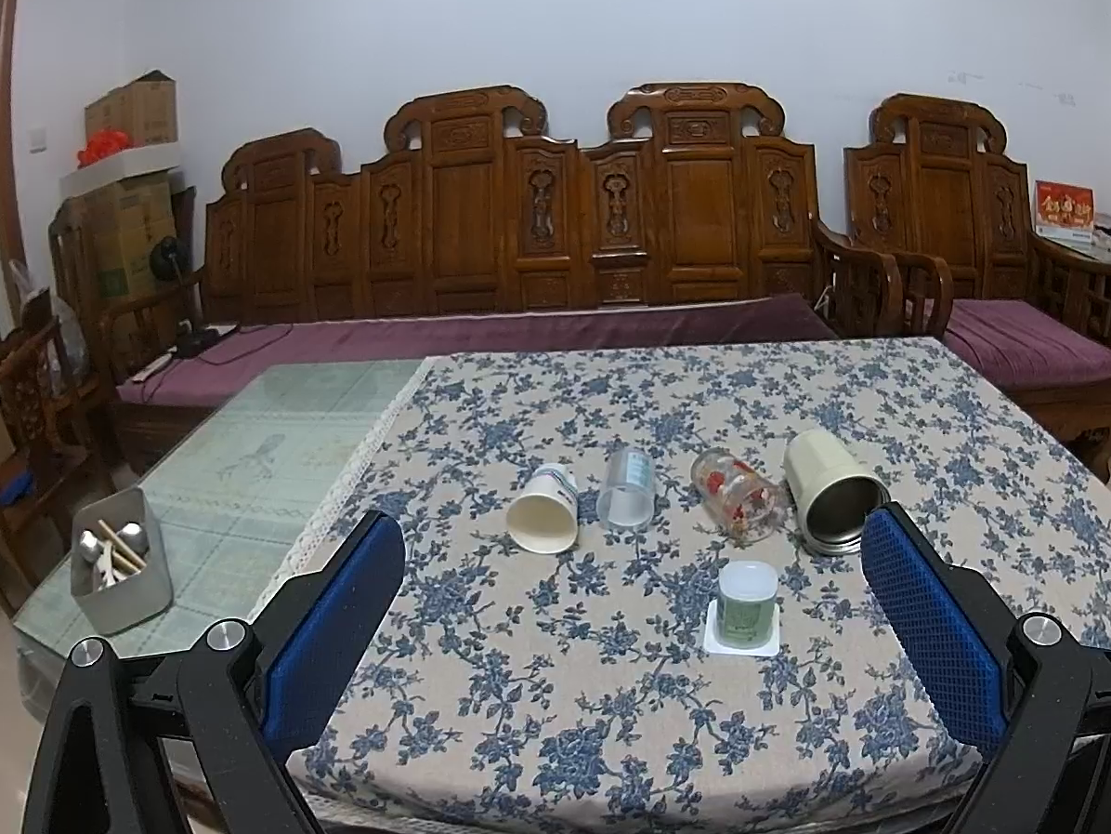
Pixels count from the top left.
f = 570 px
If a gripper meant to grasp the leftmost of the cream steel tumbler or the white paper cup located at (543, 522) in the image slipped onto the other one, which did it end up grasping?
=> the cream steel tumbler
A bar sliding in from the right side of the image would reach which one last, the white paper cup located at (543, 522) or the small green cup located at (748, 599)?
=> the white paper cup
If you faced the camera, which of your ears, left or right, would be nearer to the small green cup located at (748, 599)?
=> left
